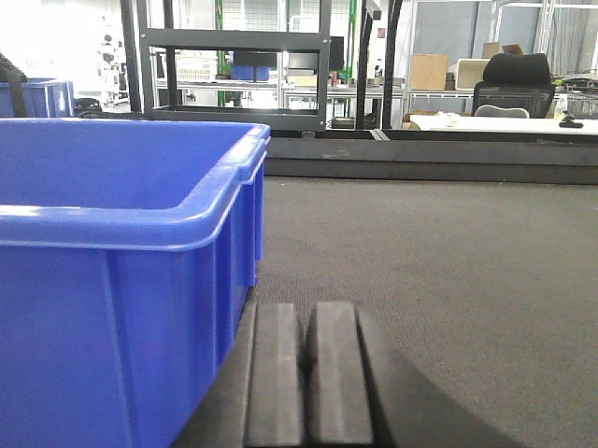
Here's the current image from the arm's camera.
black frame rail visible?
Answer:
Yep.
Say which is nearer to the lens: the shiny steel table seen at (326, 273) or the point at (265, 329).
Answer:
Shiny steel table not found.
